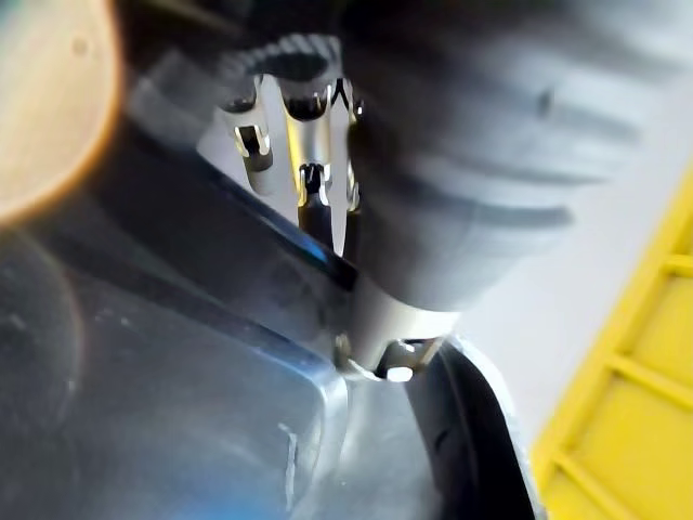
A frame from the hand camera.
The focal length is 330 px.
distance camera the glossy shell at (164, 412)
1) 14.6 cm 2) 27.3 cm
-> 1
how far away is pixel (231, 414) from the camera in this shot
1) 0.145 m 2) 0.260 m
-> 1
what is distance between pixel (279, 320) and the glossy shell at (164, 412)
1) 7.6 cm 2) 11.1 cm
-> 1
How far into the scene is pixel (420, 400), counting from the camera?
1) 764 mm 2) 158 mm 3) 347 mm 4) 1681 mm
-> 2
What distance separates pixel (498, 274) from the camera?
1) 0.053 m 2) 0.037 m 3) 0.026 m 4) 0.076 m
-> 4
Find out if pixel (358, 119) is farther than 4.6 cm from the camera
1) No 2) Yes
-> 2
